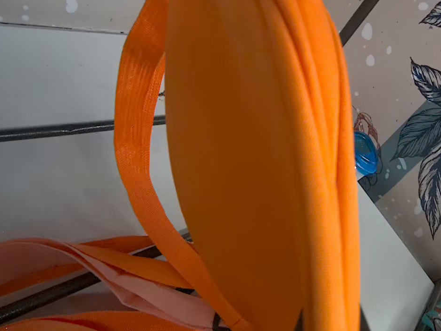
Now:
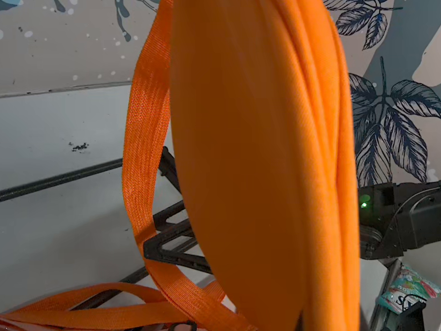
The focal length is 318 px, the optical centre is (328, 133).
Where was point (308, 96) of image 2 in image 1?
moved
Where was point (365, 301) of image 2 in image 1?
[408, 315]
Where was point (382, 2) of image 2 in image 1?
out of view
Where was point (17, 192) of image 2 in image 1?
[101, 127]
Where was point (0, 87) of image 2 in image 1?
[99, 22]
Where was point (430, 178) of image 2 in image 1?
out of view
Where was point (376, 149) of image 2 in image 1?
out of view
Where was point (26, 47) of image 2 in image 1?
out of view
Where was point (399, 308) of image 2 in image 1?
out of view
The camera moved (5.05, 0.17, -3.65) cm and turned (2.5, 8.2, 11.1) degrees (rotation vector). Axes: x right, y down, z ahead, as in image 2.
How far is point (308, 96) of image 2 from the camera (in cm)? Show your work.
In image 1: it moved, so can't triangulate
Depth by eye ~ 7.2 cm
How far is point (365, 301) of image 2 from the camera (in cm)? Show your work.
In image 1: (408, 315)
Lens distortion: small, but non-square pixels can throw off triangulation
Depth by eye ~ 62.7 cm
